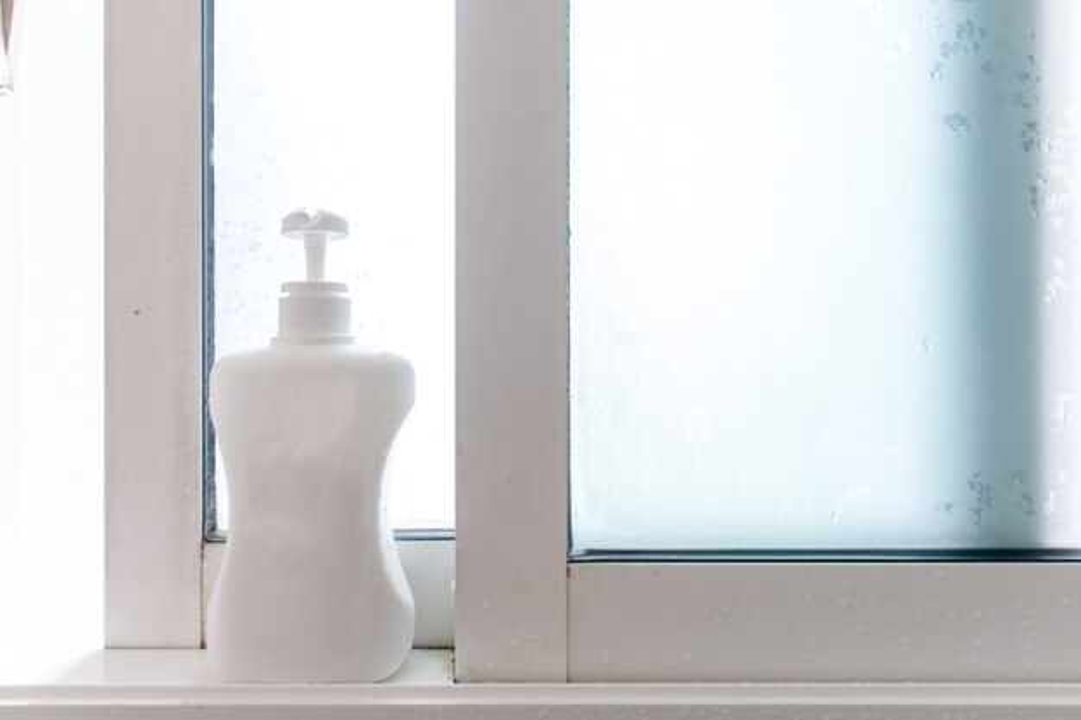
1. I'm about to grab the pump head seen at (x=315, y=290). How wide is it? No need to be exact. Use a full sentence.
The true width of the pump head seen at (x=315, y=290) is 3 centimeters.
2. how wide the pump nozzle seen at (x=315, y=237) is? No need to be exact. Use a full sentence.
From the image, the width of the pump nozzle seen at (x=315, y=237) is estimated at 3 centimeters.
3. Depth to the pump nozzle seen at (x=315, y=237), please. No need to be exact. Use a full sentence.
The image puts the pump nozzle seen at (x=315, y=237) at a depth of 67 centimeters.
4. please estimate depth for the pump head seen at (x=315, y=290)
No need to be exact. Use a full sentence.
Measured from the camera, the pump head seen at (x=315, y=290) is 67 centimeters away.
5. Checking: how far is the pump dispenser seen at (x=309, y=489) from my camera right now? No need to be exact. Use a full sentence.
From the viewpoint of this photo, the pump dispenser seen at (x=309, y=489) is 66 centimeters away.
